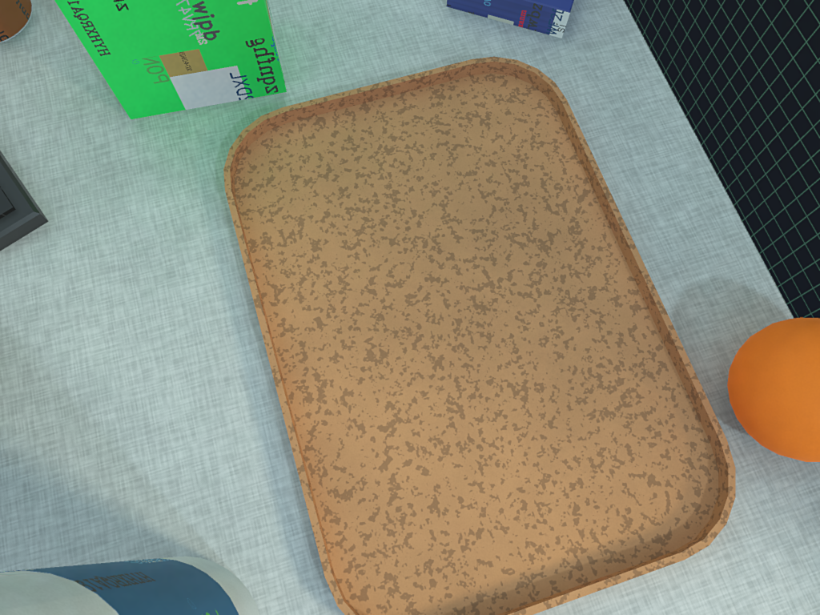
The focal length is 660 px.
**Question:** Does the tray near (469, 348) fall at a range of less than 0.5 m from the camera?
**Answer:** yes

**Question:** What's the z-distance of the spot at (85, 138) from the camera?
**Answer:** The depth is 0.419 m.

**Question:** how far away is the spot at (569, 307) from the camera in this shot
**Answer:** 0.383 m or so.

